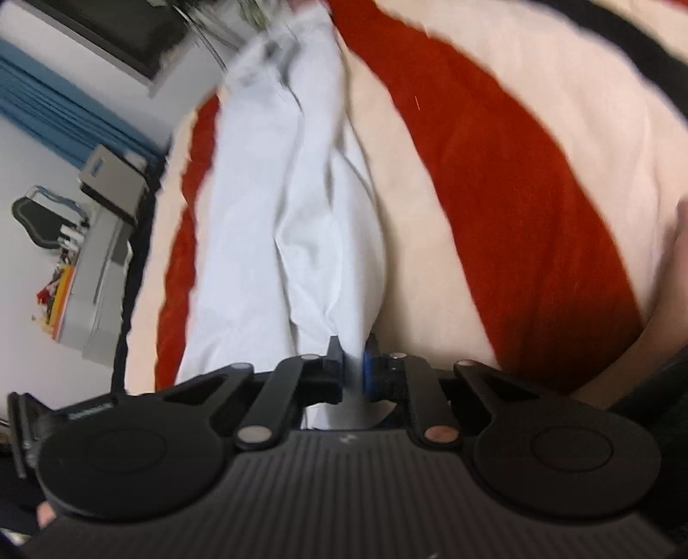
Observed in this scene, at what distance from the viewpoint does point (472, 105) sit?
7.80 inches

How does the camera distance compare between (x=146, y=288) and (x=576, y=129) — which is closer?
(x=576, y=129)

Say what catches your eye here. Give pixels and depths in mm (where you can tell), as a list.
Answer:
- blue curtain (47,99)
- grey box (114,181): 1183 mm

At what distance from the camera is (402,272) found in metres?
0.182

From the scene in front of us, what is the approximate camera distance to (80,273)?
1014 millimetres

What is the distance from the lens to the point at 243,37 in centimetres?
125.9

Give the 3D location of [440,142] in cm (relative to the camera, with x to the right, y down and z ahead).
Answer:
(6.3, -8.6, 20.2)

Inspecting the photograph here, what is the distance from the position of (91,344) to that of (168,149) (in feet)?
3.236

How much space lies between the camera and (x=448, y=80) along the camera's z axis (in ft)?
0.730

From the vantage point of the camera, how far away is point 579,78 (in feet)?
0.497

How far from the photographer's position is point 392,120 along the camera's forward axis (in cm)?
24.1

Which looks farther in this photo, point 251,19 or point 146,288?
point 251,19

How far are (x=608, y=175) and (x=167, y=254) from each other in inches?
20.93

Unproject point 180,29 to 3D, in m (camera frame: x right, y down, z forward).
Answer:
(-0.975, -1.376, 1.263)

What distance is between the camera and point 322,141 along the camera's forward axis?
0.804 feet

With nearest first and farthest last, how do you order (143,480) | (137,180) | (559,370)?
(143,480)
(559,370)
(137,180)

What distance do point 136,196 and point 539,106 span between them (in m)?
1.651

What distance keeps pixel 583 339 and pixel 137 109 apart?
88.15 inches
